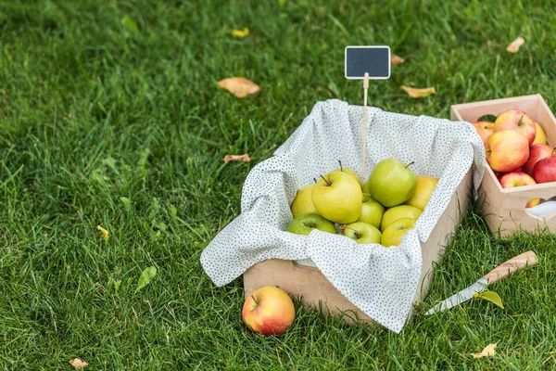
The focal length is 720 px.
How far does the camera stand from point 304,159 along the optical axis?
2.71 meters

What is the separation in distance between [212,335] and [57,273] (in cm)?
68

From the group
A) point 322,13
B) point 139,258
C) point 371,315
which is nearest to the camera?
point 371,315

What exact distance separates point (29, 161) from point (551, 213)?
214 cm

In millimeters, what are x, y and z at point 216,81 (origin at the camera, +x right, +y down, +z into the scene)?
(-301, -509, 3510)

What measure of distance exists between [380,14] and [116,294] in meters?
2.14

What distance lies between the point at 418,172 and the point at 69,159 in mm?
1489

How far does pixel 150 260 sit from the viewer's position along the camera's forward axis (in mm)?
2611

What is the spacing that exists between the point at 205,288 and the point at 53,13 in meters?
2.22

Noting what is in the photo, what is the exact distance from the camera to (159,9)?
402 cm

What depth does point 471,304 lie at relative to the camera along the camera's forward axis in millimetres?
2322

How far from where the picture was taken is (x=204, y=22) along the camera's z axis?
3893 millimetres

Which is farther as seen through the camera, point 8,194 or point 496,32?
point 496,32

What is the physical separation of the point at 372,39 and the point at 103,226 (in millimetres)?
1696

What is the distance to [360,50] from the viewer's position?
2535mm

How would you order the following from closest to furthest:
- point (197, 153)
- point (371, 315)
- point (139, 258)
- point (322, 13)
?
point (371, 315), point (139, 258), point (197, 153), point (322, 13)

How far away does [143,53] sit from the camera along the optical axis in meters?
3.79

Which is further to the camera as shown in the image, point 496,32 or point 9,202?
point 496,32

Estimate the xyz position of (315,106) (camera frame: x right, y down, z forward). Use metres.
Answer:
(0.14, -0.31, 2.77)

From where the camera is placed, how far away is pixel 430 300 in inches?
93.3

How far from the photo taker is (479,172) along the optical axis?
2.62 metres

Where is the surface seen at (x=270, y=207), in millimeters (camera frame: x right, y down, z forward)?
(-26, 73, 2398)
